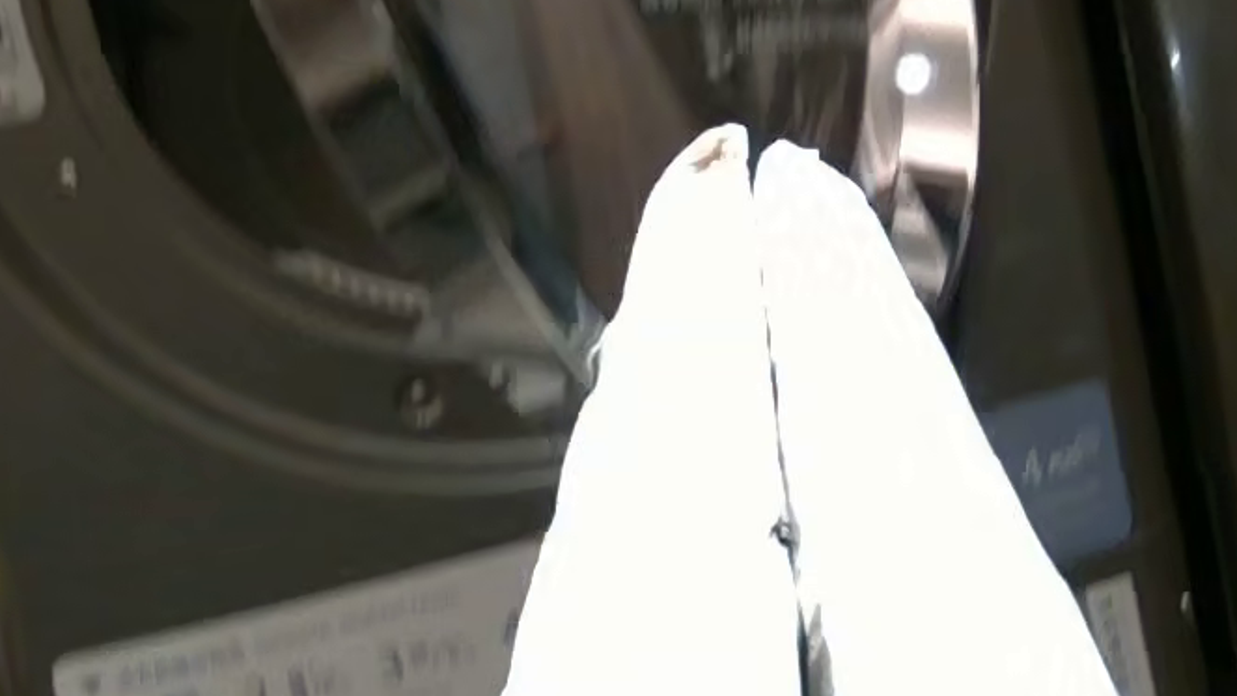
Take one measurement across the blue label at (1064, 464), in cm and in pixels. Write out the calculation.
Real span ≈ 9.6 cm
Edges: (1041, 395), (1096, 554)
Span in the image = √((1096 − 1041)² + (554 − 395)²) = 168 px
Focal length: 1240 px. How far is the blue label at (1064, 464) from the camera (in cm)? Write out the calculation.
Distance from the camera = focal length × real span / span in the image = 1240 × 9.6 / 168 = 70.9 cm
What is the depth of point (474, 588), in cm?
62.6
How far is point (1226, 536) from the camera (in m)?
0.72
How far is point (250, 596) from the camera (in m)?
0.61
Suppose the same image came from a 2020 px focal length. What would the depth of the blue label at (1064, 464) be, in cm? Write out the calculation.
Distance from the camera = focal length × real span / span in the image = 2020 × 9.6 / 168 = 115.4 cm
